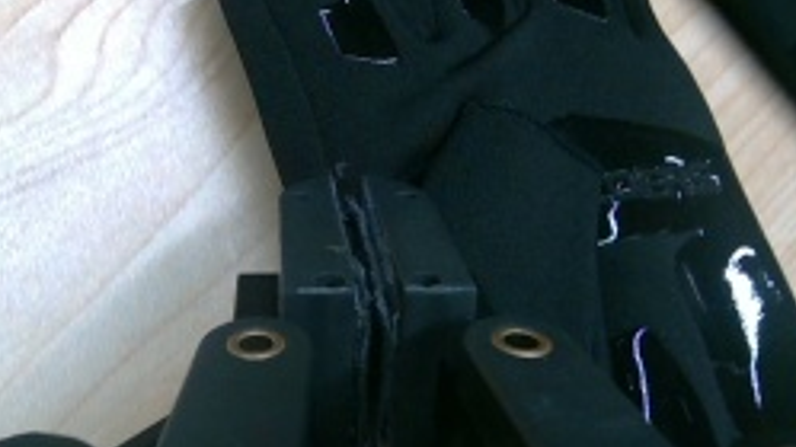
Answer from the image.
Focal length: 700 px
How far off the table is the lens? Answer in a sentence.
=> The camera is at 4.5 inches.
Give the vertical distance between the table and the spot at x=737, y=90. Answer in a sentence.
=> It's 0.0 inches up.
